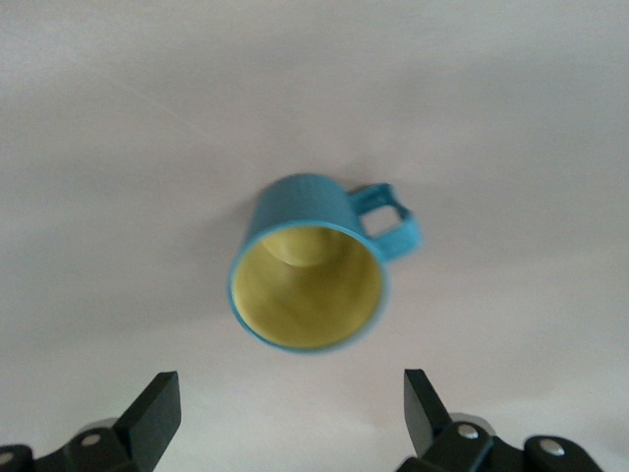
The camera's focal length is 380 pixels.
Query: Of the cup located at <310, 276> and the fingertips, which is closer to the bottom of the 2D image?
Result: the fingertips
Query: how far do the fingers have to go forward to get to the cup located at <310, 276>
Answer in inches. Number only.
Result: 4.5
